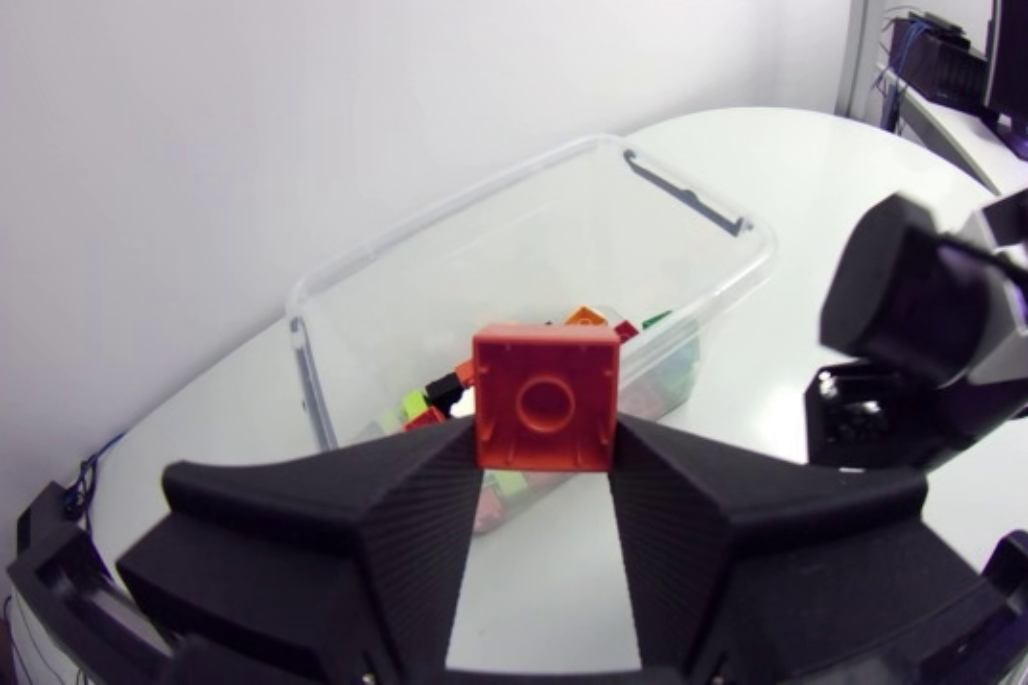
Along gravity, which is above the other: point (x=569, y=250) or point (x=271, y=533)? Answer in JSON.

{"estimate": "point (x=271, y=533)"}

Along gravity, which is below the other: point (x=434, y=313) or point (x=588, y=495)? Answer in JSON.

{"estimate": "point (x=588, y=495)"}

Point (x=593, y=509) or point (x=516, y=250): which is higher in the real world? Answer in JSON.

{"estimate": "point (x=516, y=250)"}

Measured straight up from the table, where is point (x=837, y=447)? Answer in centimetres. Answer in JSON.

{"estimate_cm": 15.5}

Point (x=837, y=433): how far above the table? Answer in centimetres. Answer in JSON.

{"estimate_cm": 15.9}

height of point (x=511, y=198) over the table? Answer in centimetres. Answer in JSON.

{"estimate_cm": 15.9}

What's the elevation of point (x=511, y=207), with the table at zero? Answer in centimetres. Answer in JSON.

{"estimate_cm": 15.1}

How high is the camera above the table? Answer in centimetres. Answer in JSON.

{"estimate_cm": 34.3}

